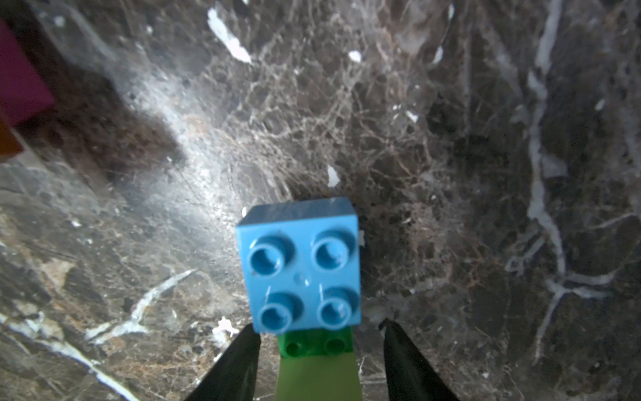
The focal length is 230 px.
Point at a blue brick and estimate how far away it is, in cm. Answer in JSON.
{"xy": [297, 241], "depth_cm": 5.8}
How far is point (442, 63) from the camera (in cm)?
8.1
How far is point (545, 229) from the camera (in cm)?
10.1
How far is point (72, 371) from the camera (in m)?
0.122
